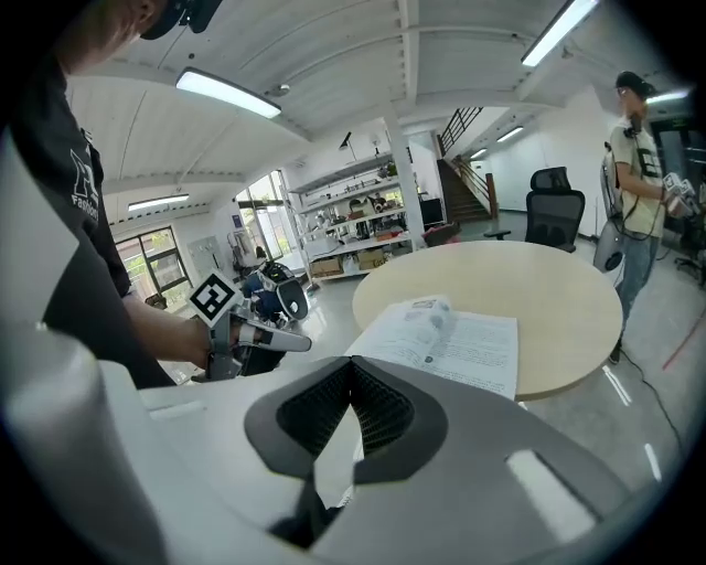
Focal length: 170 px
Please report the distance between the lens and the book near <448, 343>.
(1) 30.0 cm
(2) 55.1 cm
1
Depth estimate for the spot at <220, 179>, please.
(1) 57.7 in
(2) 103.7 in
2
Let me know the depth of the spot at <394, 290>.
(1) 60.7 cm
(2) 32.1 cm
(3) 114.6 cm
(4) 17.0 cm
1
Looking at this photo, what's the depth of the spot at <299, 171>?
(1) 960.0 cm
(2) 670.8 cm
2
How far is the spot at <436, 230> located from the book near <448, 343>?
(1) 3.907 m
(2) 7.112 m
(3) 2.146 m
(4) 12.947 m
3
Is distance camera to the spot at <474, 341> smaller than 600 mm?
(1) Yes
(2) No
1
